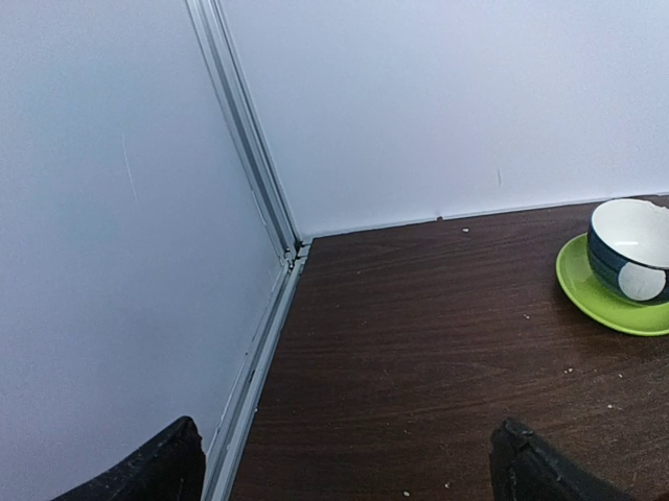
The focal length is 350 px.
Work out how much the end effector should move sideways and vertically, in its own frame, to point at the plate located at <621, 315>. right by 23.5 centimeters, down by 5.2 centimeters
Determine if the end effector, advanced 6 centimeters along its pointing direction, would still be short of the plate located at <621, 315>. yes
